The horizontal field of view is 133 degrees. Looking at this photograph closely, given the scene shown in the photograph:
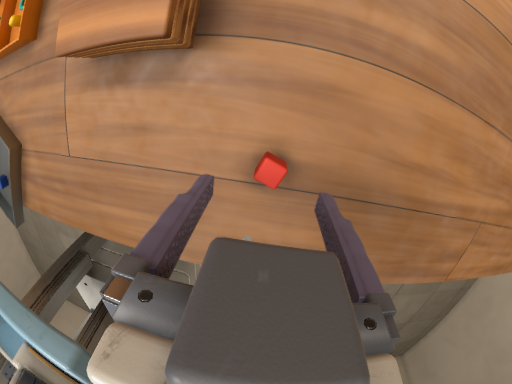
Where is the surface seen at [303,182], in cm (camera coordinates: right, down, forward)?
(4.8, -1.0, 21.7)

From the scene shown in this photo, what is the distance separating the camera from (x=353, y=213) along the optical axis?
22.8 centimetres

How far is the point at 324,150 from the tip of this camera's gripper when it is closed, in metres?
0.078

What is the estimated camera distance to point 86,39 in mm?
111

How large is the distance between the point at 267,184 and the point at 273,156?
26mm

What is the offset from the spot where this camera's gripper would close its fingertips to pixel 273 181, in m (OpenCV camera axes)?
(0.008, -0.010, 0.025)

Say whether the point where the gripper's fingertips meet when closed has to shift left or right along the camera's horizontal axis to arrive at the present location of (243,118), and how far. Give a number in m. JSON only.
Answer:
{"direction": "left", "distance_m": 0.019}

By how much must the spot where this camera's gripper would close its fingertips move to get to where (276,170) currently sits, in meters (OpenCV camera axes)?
(0.010, -0.020, 0.020)

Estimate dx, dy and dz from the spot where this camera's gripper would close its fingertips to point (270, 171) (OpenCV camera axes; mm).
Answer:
(5, -19, 21)

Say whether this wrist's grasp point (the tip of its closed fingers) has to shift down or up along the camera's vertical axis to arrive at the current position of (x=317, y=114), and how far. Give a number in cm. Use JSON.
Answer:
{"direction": "up", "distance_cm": 7.2}

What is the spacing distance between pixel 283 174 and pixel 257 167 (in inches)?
0.99

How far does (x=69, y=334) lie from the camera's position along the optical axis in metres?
1.673

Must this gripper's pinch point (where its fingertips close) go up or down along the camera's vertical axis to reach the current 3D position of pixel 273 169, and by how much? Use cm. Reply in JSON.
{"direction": "up", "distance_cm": 2.0}

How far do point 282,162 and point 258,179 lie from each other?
27 mm

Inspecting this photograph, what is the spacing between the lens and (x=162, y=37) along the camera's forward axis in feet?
0.385

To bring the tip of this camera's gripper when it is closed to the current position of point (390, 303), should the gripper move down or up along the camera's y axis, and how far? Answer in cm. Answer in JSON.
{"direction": "down", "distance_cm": 4.4}

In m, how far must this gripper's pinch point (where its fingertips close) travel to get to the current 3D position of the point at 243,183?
0.059

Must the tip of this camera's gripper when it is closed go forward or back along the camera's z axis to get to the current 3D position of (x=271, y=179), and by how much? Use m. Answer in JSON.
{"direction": "forward", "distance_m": 0.024}

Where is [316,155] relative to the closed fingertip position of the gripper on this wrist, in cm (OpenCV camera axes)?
(5.1, -3.6, 3.6)

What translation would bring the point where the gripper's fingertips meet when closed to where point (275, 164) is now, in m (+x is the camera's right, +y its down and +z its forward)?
(0.009, -0.025, 0.019)
